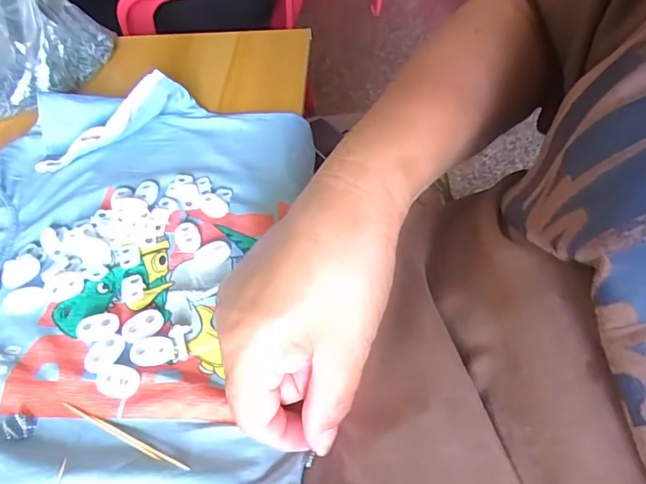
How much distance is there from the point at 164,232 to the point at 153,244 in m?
0.012

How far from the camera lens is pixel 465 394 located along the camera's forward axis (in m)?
0.171

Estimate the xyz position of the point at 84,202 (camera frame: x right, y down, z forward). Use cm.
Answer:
(-16.7, -2.8, 32.2)

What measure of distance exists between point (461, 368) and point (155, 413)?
5.78 inches

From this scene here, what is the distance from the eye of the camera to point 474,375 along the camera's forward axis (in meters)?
0.178

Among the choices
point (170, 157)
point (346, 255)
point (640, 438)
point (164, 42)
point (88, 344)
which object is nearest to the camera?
point (640, 438)

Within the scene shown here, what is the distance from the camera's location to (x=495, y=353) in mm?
175

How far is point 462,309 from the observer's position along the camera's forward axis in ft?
0.645

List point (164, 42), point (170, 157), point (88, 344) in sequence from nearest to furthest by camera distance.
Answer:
point (88, 344) → point (170, 157) → point (164, 42)

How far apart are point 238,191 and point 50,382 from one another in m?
0.159

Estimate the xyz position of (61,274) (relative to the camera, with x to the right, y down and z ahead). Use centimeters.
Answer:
(-15.7, 2.0, 27.8)

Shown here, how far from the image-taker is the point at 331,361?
193 mm

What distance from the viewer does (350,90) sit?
1.388 meters

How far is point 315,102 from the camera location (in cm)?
136.6

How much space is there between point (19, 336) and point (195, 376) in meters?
0.108

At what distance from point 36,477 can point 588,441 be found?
21.9 cm

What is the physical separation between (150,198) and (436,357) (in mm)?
226

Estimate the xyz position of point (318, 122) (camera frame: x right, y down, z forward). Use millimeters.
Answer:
(-7, -177, 687)

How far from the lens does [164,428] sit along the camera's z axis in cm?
22.5

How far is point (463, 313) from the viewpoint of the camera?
195 millimetres

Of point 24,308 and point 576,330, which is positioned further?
point 24,308

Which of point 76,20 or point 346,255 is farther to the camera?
point 76,20

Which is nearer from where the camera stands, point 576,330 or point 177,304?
point 576,330
